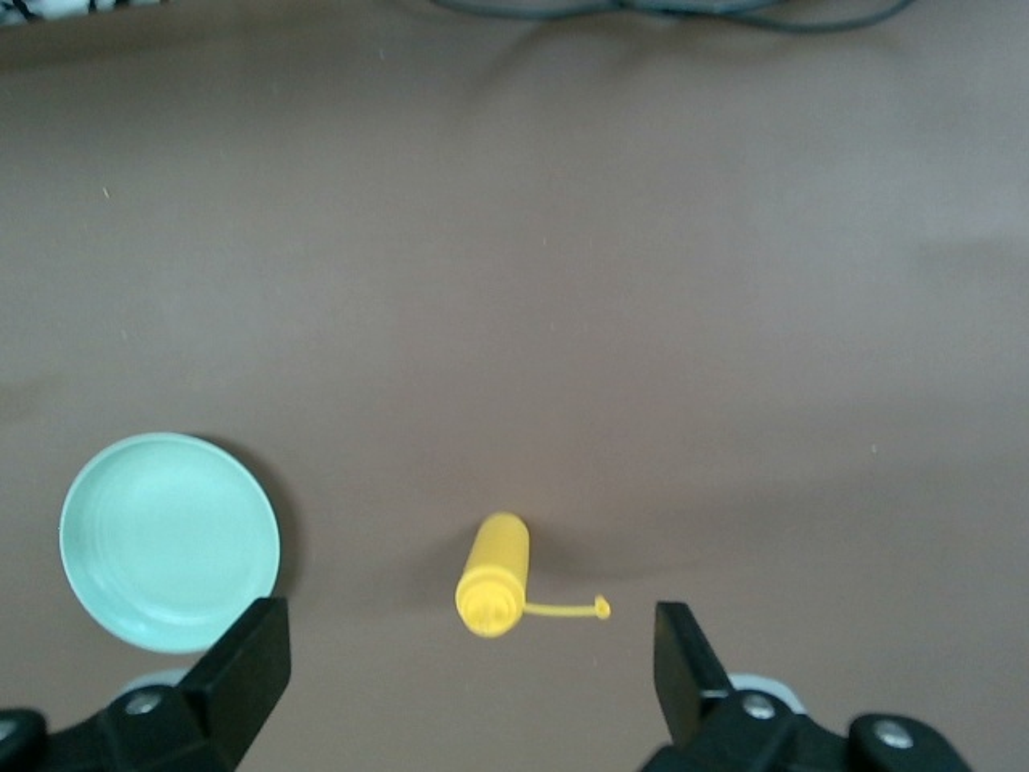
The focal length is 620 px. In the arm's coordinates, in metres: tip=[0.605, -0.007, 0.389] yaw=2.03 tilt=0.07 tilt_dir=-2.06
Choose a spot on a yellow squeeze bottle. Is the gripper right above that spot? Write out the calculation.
Yellow squeeze bottle: at (491, 587)
Spot straight below the gripper: (521, 430)
Error right in the image ≈ -0.018 m
Error up in the image ≈ -0.089 m
Image right, in the arm's axes = (cos(yaw), sin(yaw)) = (cos(2.03), sin(2.03)) = (-0.443, 0.896)
Image up, in the arm's axes = (-sin(yaw), cos(yaw)) = (-0.896, -0.443)
Move = error right · image right + error up · image up = -0.018 · (-0.443, 0.896) + (-0.089) · (-0.896, -0.443) = (0.088, 0.023) m
New position = tip + move = (0.605, -0.007) + (0.088, 0.023) = (0.693, 0.016) m
Distance to move = √(0.088² + 0.023²) = 0.091 m
Lined up (within 0.02 m)? 0.091 ≥ 0.02, so no
